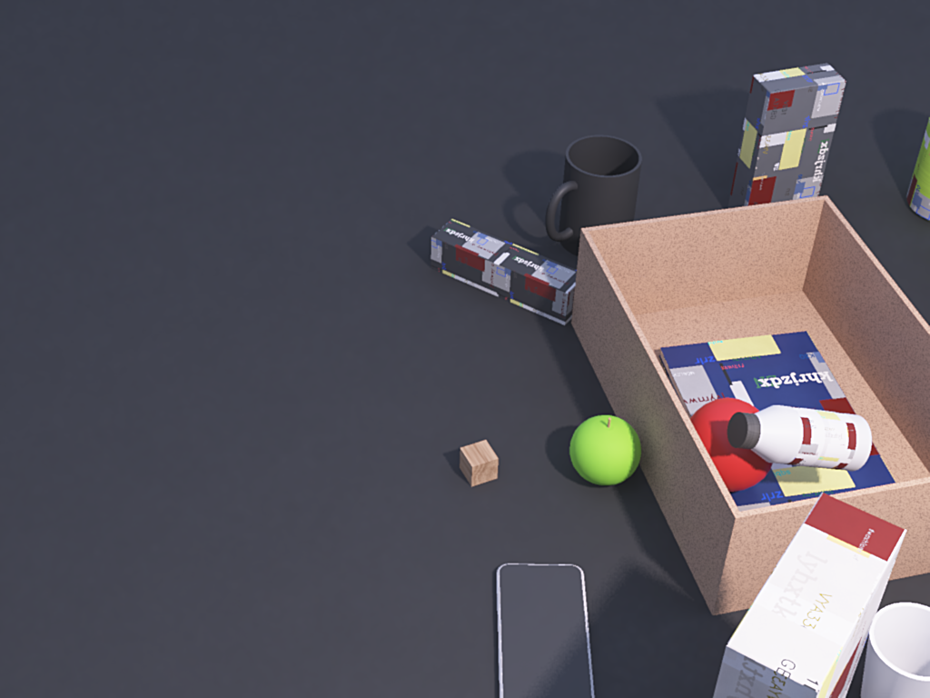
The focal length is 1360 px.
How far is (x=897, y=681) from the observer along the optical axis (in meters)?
0.992

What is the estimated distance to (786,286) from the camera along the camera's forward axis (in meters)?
1.426

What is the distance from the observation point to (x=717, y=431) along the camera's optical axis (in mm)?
1152

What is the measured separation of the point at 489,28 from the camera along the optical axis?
1.852m

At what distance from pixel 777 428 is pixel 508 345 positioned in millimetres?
337

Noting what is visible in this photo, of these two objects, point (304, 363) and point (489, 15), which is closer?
point (304, 363)

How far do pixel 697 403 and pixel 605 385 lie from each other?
89mm

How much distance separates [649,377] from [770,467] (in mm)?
129

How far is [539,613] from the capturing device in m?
1.102

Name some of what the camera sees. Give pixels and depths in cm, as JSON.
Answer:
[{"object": "mug", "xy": [594, 191], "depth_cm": 141.2}, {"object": "box", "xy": [786, 135], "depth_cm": 144.1}]

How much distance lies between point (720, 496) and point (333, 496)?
1.139 feet

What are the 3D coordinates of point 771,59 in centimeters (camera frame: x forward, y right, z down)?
(180.9, 40.9, -38.6)

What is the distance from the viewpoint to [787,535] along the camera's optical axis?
1068 mm

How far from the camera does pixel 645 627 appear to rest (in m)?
1.104

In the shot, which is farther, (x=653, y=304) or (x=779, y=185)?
(x=779, y=185)

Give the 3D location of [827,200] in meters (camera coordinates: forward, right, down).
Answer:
(1.357, 0.363, -0.149)

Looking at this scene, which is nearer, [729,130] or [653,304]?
[653,304]

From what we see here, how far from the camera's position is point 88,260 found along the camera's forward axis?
1446 mm
